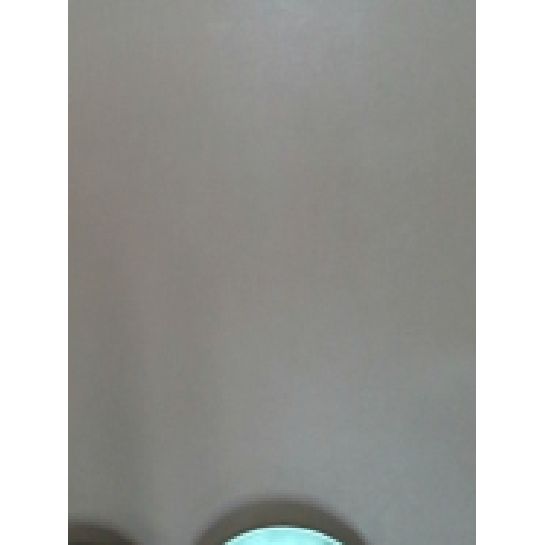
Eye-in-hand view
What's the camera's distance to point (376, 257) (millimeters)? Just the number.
626

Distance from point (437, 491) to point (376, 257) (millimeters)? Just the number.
229

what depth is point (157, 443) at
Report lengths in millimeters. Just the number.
652

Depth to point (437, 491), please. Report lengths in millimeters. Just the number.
659

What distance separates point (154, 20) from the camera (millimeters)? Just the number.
590

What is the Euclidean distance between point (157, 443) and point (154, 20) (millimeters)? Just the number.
417

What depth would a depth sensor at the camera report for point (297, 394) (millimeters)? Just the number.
645

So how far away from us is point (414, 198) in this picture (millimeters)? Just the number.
618

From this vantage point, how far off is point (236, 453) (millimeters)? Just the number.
654

